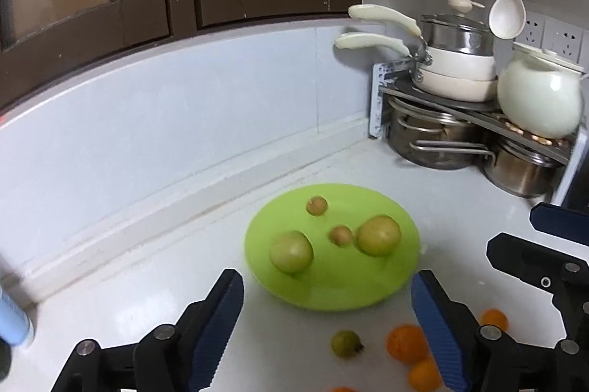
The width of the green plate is 22 centimetres.
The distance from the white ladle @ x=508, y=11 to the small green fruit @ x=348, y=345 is 57 centimetres.
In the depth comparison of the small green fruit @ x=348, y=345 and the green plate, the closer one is the small green fruit.
